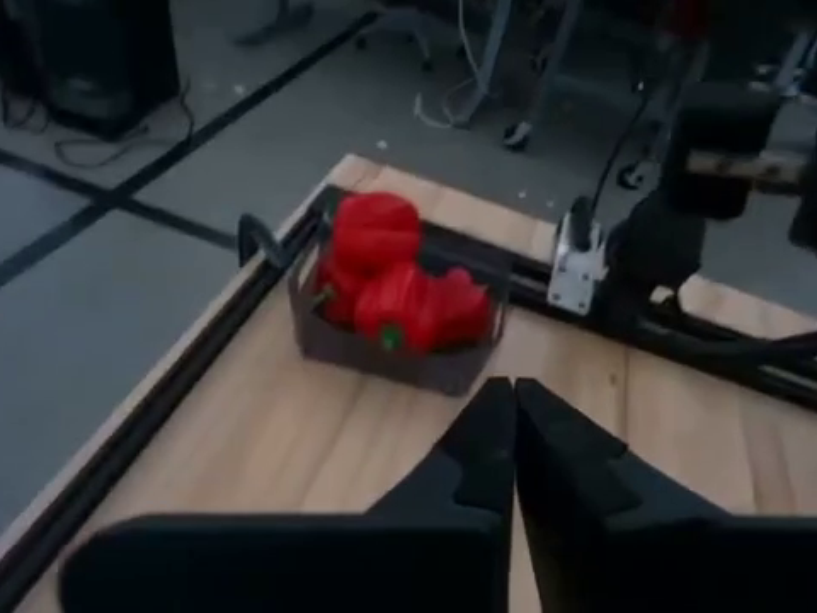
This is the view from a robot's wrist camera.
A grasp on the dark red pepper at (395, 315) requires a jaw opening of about 66mm.
